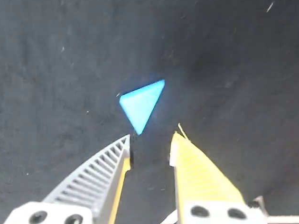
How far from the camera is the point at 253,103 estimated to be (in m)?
0.171

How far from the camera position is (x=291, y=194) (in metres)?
0.257

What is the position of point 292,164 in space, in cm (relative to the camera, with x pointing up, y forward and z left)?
(-5.4, 22.5, -14.5)

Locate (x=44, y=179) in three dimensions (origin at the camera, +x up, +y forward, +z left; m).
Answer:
(-0.061, 0.197, 0.096)

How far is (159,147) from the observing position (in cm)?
18.7

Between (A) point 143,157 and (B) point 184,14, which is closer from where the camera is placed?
(B) point 184,14

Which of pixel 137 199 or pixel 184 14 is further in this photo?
pixel 137 199

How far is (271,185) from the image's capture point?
0.793ft

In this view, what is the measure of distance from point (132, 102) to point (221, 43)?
2.78 inches

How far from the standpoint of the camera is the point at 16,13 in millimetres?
118

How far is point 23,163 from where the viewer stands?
0.183 m

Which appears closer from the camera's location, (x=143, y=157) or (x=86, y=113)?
(x=86, y=113)

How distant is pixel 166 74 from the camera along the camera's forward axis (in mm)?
149

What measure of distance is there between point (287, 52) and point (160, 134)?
0.354 ft

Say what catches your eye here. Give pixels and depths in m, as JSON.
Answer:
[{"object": "light blue triangle", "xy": [140, 103], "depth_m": 0.155}]

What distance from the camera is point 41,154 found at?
0.179 meters

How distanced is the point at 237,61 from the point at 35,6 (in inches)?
5.10
